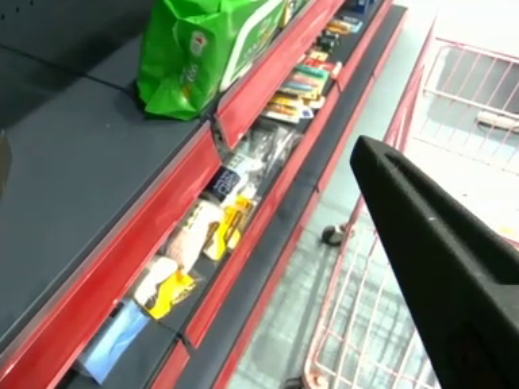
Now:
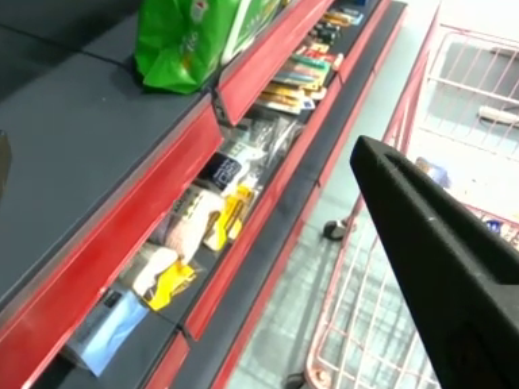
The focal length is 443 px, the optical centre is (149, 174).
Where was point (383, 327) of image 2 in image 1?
[380, 332]
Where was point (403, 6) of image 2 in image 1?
[403, 10]
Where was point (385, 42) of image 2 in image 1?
[385, 46]
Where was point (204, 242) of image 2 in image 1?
[204, 252]
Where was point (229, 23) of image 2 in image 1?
[226, 55]
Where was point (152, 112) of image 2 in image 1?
[153, 138]
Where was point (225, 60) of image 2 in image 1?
[223, 87]
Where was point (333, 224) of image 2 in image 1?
[331, 230]
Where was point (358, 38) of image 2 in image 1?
[357, 46]
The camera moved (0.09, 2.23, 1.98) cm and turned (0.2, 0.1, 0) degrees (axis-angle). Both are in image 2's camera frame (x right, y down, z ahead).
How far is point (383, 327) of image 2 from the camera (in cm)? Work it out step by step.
In image 1: (380, 332)
Lens distortion: small
Without the rotation = (380, 332) rotated by (-0.2, -0.1, 0) degrees = (379, 334)
Parallax in y = 334 - 327 = 7 px, too small to triangulate
Estimated depth ~ 117.3 cm
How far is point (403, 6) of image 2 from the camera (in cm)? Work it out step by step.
In image 1: (403, 10)
Lens distortion: small
Without the rotation = (403, 10) rotated by (-0.2, -0.1, 0) degrees = (402, 12)
Parallax in y = 12 - 6 = 6 px, too small to triangulate
Estimated depth ~ 195.7 cm
